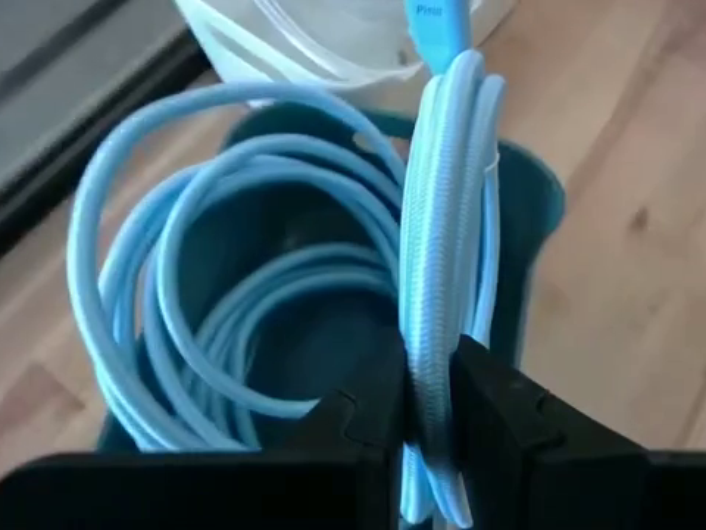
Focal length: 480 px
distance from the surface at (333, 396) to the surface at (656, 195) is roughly 0.286 meters
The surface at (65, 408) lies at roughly 0.248 meters from the camera.
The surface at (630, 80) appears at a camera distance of 0.310 meters.
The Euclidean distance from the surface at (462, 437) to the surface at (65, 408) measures 0.235 meters.
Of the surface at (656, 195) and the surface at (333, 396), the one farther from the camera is the surface at (656, 195).
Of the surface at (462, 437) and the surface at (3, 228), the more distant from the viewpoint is the surface at (3, 228).
